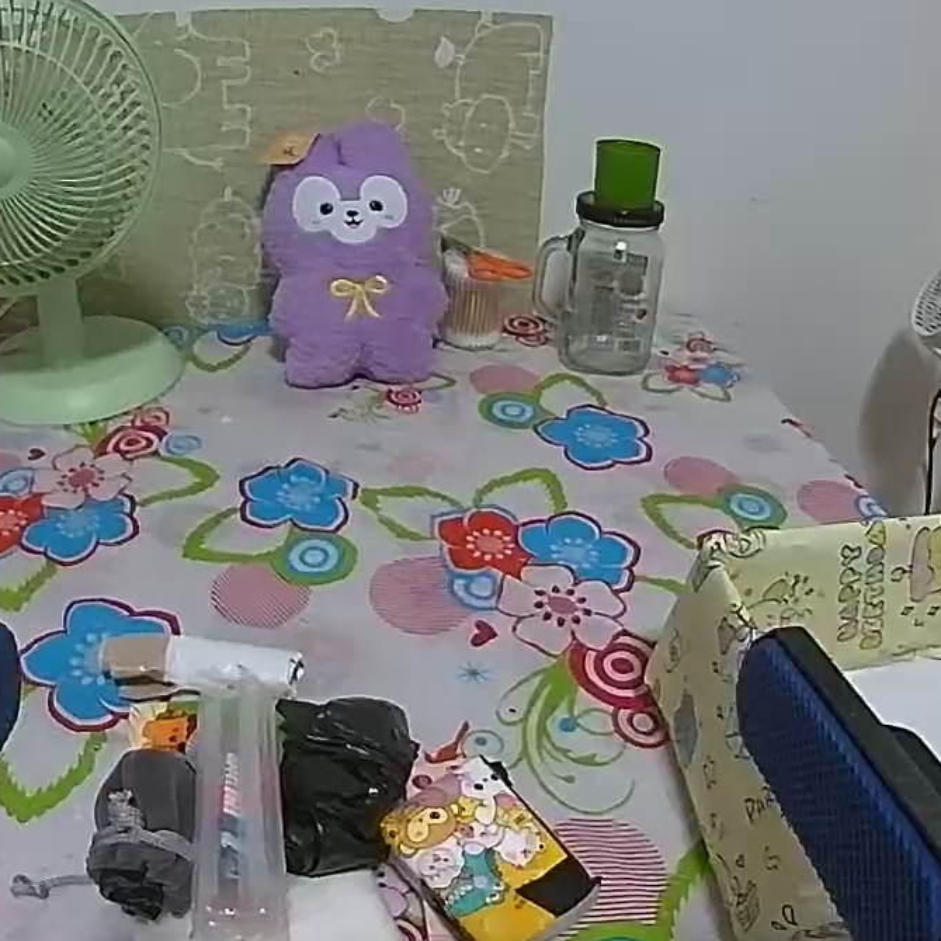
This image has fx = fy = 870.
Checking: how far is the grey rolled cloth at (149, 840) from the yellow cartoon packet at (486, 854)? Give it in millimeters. 118 mm
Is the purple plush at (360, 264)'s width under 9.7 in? Yes
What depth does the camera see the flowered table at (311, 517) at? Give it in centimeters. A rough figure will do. 52 cm
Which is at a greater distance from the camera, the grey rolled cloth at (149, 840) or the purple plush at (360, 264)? The purple plush
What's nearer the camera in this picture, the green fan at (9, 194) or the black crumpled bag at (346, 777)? The black crumpled bag
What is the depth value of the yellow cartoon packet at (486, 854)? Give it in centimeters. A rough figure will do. 27 cm
